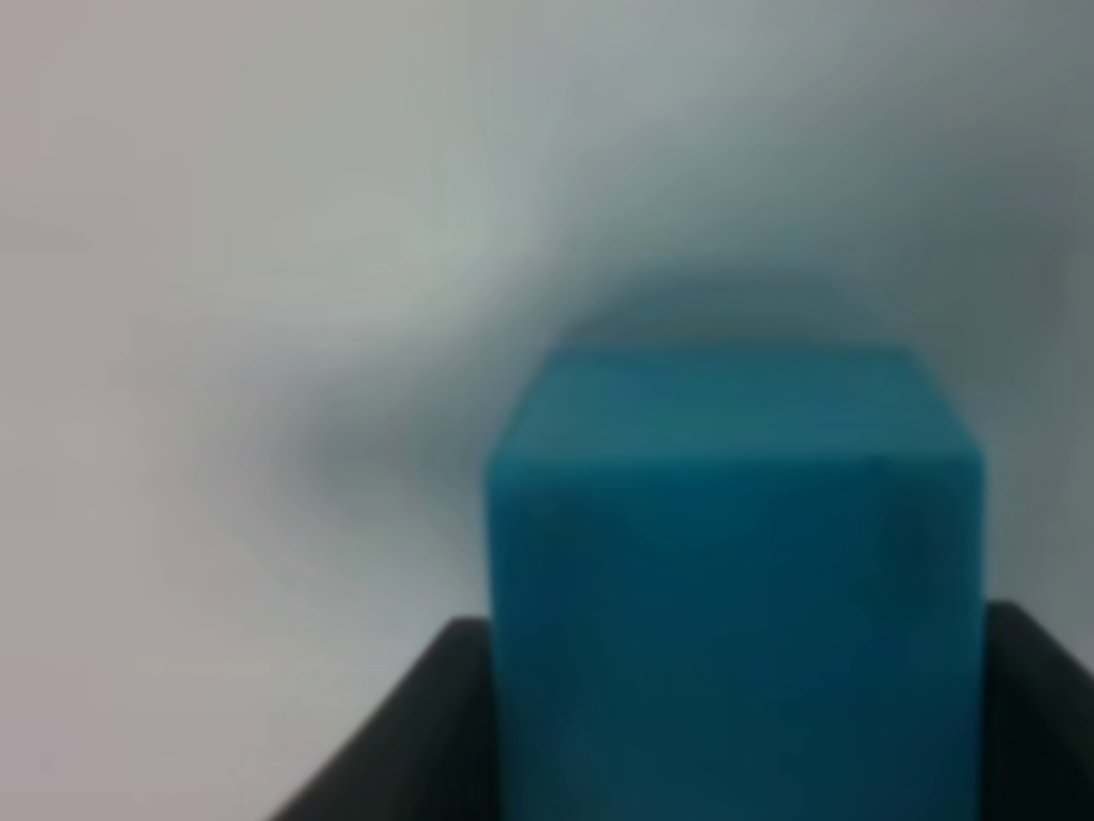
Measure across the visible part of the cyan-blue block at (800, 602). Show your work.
Actual size ≈ 4.0 cm
Opposite edges: (493, 602), (981, 602)
Apparent size = 981 - 493 = 488 px
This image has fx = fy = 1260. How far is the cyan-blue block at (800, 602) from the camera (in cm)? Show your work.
Depth = focal length · actual size / apparent size = 1260 · 4.0 / 488 = 10.3 cm
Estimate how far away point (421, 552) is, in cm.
15.0
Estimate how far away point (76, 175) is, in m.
0.141
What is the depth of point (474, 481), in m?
0.148
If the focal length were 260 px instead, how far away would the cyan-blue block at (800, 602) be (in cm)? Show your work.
Depth = focal length · actual size / apparent size = 260 · 4.0 / 488 = 2.1 cm
